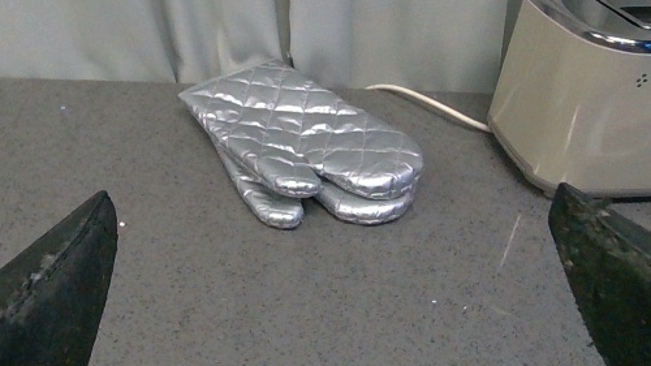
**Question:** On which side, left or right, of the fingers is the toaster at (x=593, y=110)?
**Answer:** right

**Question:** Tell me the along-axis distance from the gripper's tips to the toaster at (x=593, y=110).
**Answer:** around 31.2cm

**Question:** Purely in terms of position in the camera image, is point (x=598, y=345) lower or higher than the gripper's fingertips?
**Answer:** lower

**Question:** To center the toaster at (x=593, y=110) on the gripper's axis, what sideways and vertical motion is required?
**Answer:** right by 26.7cm / down by 16.1cm

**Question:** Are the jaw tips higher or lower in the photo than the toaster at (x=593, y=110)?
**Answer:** lower

